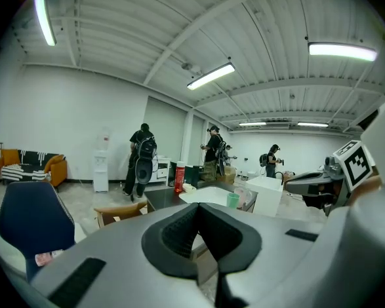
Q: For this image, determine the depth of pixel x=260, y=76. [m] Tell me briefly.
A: 1.58 m from the camera.
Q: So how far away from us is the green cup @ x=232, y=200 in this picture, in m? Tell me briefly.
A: Around 0.44 m.
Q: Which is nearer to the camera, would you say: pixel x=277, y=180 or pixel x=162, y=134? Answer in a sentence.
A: Pixel x=277, y=180 is closer to the camera.
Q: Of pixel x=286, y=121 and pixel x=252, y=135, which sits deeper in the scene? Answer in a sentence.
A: Pixel x=252, y=135 is the more distant one.
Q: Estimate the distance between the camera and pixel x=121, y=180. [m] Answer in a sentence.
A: The camera is 2.29 m from pixel x=121, y=180.
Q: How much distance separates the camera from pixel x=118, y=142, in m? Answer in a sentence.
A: Pixel x=118, y=142 sits about 2.20 m away.
